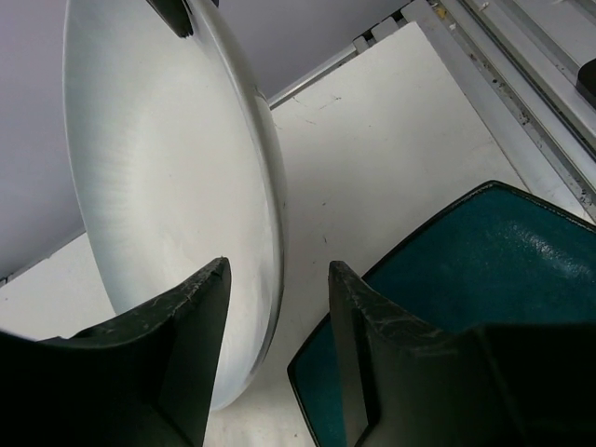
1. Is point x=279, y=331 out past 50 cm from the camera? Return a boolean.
false
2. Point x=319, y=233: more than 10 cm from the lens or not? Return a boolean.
true
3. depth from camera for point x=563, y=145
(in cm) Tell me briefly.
Estimated at 22.3 cm.
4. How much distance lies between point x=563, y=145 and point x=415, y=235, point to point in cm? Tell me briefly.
Around 10.9 cm, point to point.
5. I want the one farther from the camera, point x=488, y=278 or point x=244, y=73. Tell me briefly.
point x=488, y=278
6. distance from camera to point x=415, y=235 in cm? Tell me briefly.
Close to 21.8 cm.
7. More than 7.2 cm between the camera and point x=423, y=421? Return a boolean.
false
